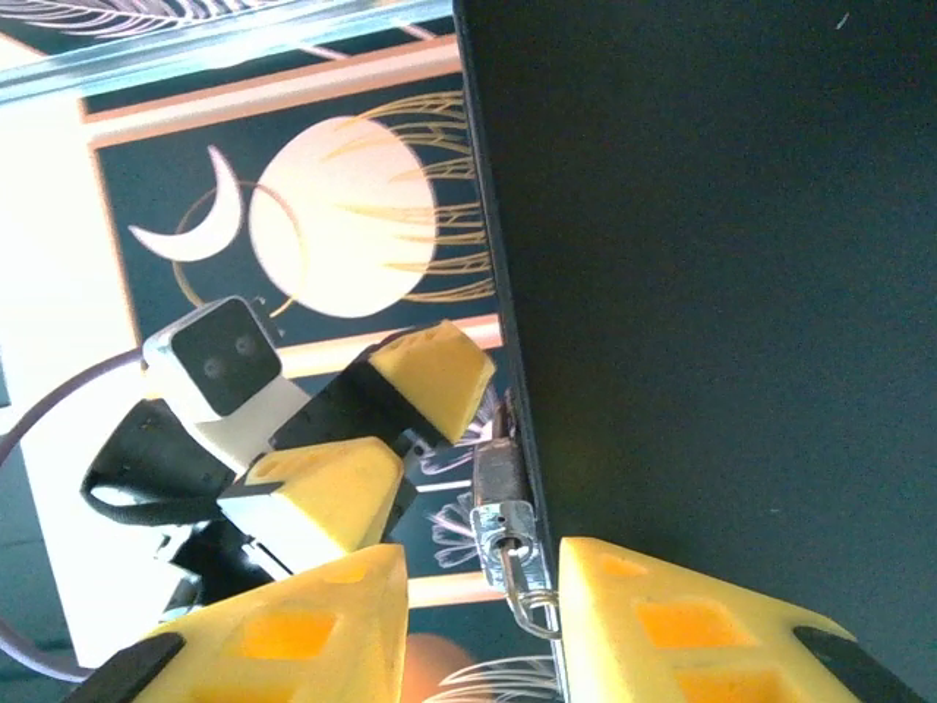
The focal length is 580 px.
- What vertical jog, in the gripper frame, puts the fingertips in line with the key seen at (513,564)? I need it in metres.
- The up/down offset of the key seen at (513,564) from the tool axis, in the tool frame, is 0.034 metres down.
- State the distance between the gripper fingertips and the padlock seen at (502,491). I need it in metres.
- About 0.051 metres.
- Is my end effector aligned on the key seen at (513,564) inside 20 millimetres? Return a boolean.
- false
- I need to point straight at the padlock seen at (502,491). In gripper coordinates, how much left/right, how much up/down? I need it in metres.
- It's 0.006 metres to the right and 0.021 metres down in the gripper's frame.
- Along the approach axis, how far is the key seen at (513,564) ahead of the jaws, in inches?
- 1.3 inches in the pointing direction.
